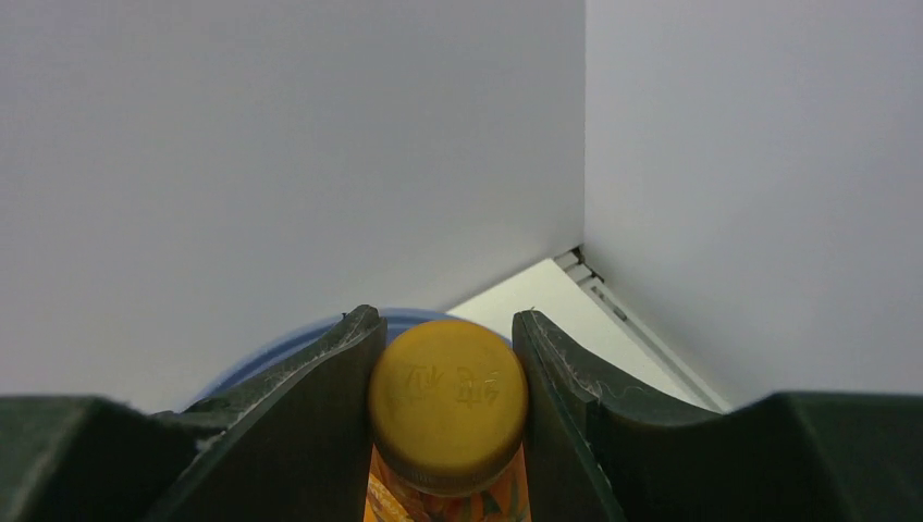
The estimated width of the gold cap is 3.4 centimetres.
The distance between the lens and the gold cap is 10.3 centimetres.
